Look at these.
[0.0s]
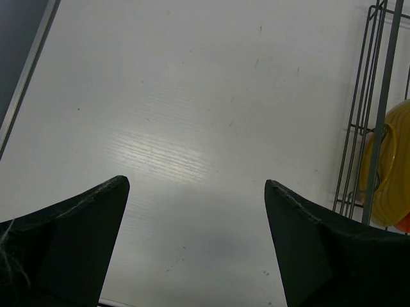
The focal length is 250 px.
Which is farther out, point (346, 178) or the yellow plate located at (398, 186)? Point (346, 178)
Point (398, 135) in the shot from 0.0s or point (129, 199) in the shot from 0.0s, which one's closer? Point (398, 135) in the shot from 0.0s
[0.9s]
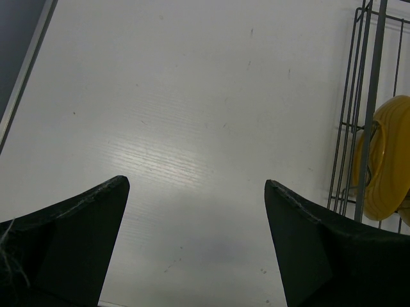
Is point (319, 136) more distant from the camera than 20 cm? Yes
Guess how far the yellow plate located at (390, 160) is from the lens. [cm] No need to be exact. About 25 cm
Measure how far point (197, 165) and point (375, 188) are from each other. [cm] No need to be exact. About 21 cm
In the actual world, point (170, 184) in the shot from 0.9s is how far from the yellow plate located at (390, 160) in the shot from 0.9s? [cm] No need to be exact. About 26 cm
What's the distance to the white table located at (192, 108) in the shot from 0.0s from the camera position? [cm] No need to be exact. About 36 cm
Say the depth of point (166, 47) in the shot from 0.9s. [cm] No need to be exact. About 38 cm
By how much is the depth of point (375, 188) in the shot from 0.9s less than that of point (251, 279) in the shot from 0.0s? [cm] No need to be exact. 7 cm
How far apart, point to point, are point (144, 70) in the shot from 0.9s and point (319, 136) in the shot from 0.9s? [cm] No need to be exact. About 28 cm
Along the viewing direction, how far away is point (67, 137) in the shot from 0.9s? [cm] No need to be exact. About 35 cm
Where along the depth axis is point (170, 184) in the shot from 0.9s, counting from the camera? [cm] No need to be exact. About 35 cm
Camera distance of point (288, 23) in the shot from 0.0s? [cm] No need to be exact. About 38 cm
